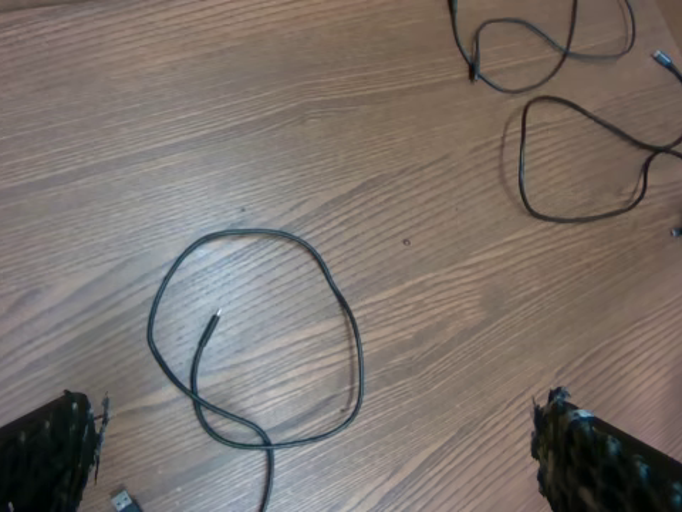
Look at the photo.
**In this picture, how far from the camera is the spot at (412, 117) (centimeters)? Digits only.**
54.6

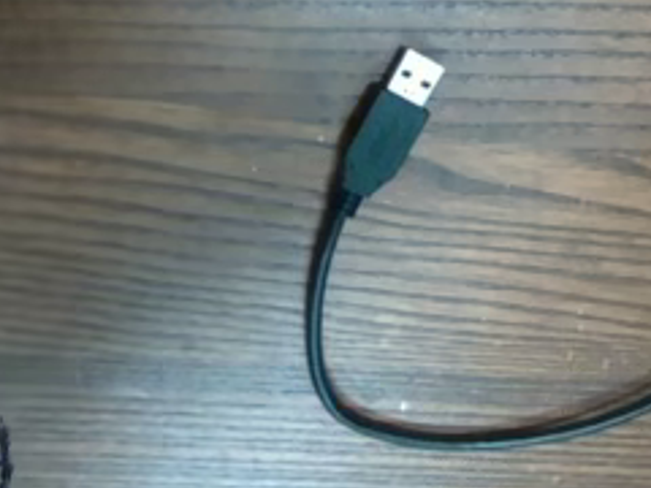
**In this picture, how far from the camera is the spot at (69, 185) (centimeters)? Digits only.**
23.6

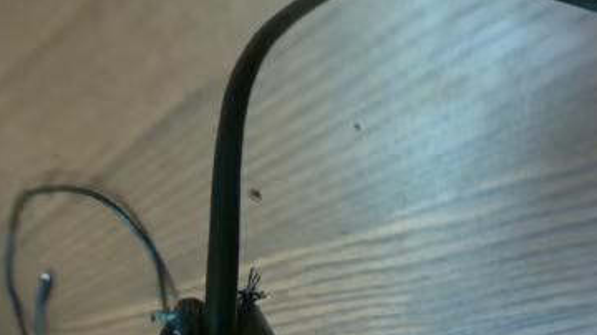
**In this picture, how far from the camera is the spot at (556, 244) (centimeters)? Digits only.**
28.4

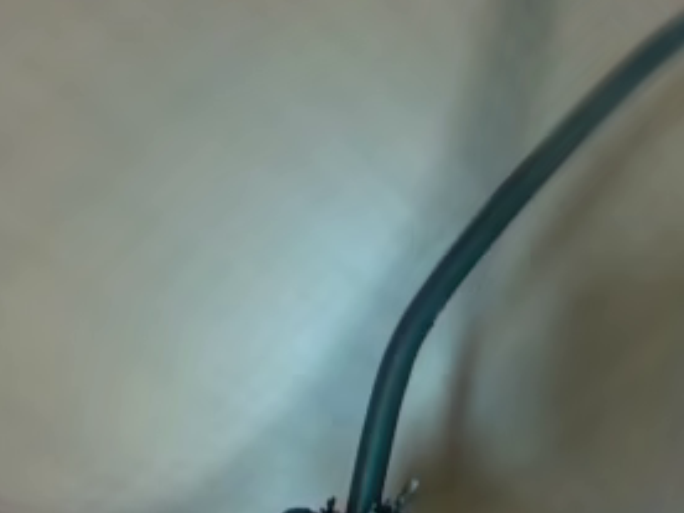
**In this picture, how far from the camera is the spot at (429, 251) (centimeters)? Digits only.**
13.7

